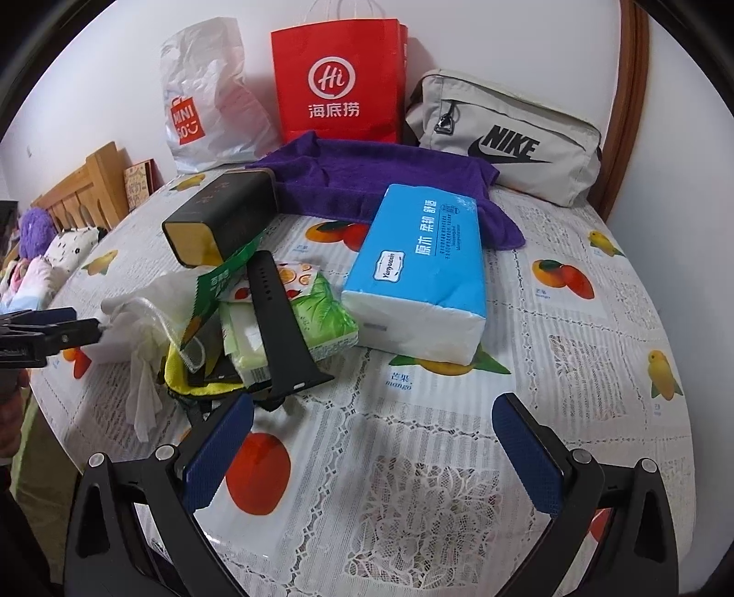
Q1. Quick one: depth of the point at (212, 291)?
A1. It's roughly 13.9 centimetres from the lens.

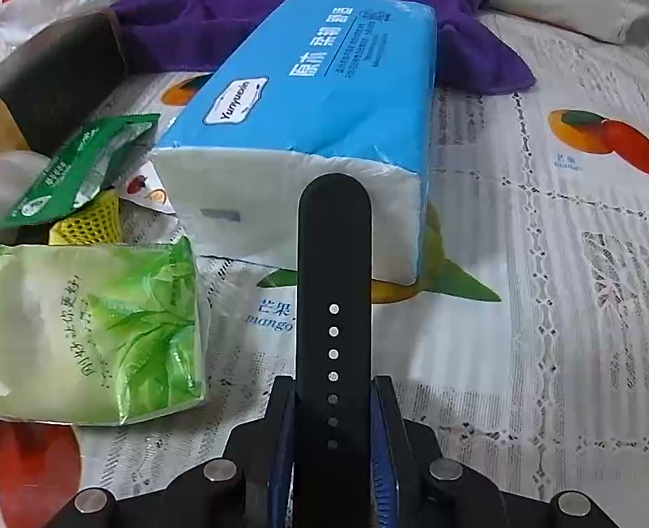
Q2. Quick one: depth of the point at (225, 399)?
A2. It's roughly 12.9 centimetres from the lens.

